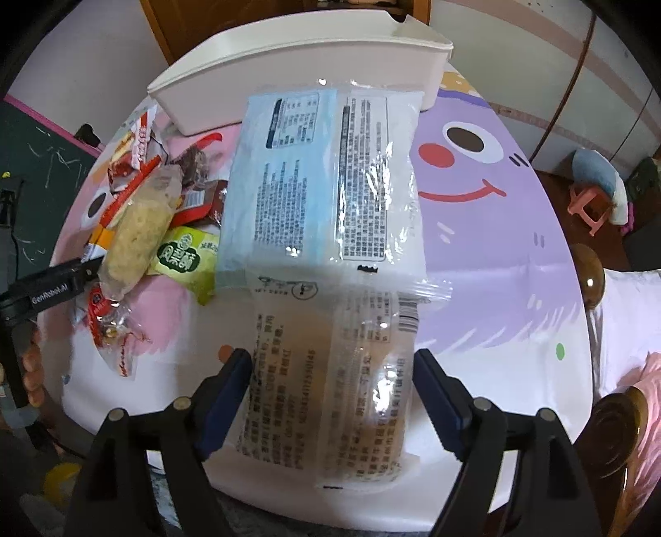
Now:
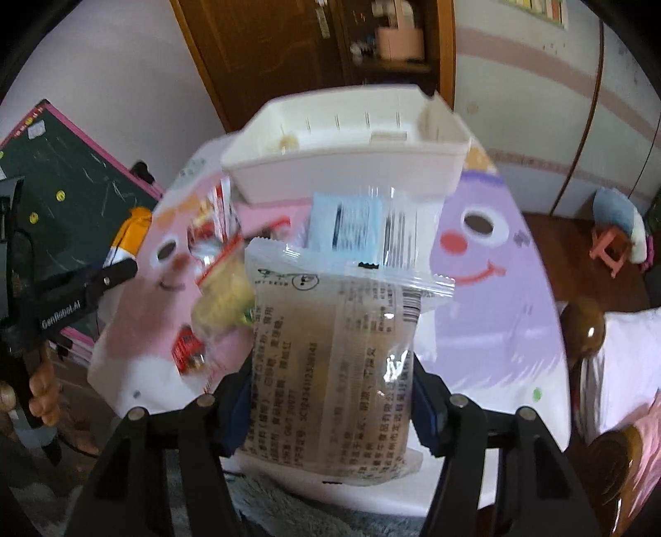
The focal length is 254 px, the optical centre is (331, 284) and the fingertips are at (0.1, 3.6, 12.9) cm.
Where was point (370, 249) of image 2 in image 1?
[320, 143]
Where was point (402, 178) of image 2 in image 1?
[367, 72]
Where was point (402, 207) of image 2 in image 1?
[366, 93]
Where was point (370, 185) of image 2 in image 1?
[323, 78]
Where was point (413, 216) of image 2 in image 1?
[382, 103]
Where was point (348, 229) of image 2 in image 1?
[289, 121]
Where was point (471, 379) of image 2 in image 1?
[482, 330]
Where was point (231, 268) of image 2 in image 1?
[139, 196]
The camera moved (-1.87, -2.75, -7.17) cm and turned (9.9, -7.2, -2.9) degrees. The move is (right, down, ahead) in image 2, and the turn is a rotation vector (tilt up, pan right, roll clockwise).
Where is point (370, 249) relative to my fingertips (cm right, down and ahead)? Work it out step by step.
Same point in image 1: (320, 143)
Lens distortion: too large to triangulate
Depth by eye ~ 20.9 cm
Right of the camera ~ 3.3 cm
Down from the camera ~ -3.0 cm
Offset = (right, down, depth) - fingertips = (3.3, -3.0, 20.9) - (0.1, 3.6, 12.9) = (3.2, -6.6, 8.0) cm
Between the fingers? no
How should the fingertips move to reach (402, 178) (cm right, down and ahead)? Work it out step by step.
Same point in image 1: (367, 72)
Lens distortion: too large to triangulate
Depth by eye ~ 27.2 cm
Right of the camera ~ 8.3 cm
Down from the camera ~ -12.5 cm
Offset = (right, down, depth) - fingertips = (8.3, -12.5, 27.2) - (0.1, 3.6, 12.9) = (8.2, -16.1, 14.3) cm
Between the fingers? no
